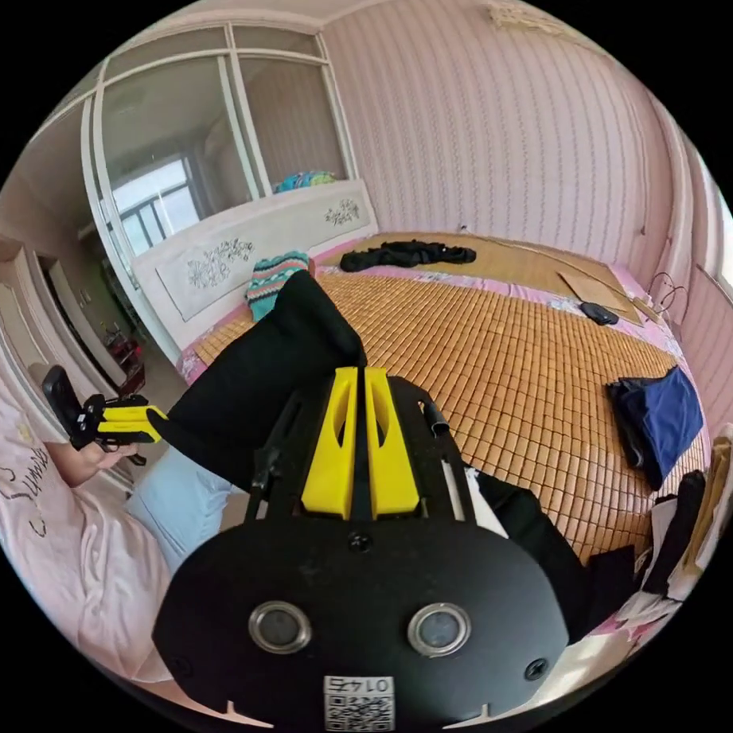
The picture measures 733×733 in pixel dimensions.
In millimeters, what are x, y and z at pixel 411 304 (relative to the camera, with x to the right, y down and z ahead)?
(158, -215, 747)

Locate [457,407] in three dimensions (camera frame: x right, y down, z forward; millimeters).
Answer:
(183, 83, 423)

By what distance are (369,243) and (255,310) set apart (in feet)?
3.481

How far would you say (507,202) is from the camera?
3.574 feet

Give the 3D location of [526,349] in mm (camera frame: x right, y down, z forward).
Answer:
(416, -44, 493)

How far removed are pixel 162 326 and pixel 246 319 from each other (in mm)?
455

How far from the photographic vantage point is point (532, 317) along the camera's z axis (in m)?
0.586

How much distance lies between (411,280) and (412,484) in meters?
0.942

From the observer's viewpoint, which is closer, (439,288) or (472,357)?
(472,357)

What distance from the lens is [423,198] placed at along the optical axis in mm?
1412

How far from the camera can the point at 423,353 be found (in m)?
0.563

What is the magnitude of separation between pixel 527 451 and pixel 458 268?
0.876 m

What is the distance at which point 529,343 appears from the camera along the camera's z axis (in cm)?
50.6

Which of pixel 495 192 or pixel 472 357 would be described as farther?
pixel 495 192

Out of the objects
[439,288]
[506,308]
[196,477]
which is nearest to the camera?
[196,477]

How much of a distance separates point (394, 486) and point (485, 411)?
41.1 cm

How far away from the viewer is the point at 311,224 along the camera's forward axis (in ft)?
4.259

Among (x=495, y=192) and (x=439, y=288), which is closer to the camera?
(x=439, y=288)

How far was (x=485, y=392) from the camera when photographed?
437mm

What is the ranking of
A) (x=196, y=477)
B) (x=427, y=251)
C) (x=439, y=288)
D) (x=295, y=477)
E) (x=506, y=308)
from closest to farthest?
(x=295, y=477), (x=196, y=477), (x=506, y=308), (x=439, y=288), (x=427, y=251)

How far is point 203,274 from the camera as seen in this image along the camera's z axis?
89.3 cm

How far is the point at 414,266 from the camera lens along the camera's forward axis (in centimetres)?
102.1

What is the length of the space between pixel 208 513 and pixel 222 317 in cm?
101.8
